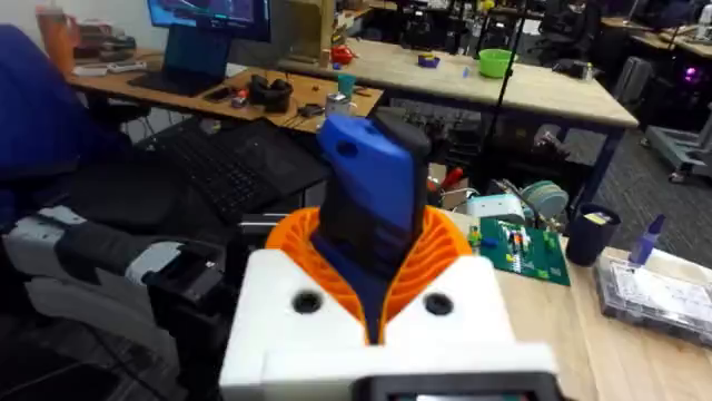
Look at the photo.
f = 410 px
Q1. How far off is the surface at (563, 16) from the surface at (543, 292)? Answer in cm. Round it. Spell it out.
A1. five hundred sixty-nine centimetres

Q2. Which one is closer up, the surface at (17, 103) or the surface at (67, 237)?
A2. the surface at (67, 237)

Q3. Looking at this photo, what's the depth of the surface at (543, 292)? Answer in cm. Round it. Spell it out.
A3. seventy-one centimetres

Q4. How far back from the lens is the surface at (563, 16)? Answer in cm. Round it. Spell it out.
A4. five hundred twenty-seven centimetres

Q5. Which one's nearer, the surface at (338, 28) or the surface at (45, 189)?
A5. the surface at (45, 189)

